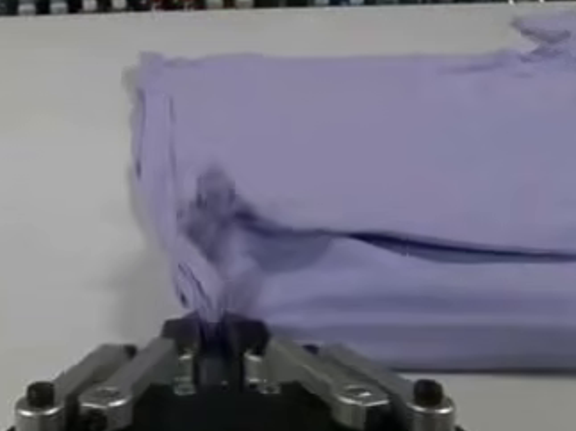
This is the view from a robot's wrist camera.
Let me know the depth of the spot at pixel (473, 364). In inches, please. Number only.
10.6
Checking: how far is the spot at pixel (485, 328) from my camera right now in inches? Number only.
10.5
How big is the depth gap between the spot at pixel (350, 16) and the spot at pixel (61, 100) in inches? Number only.
6.8
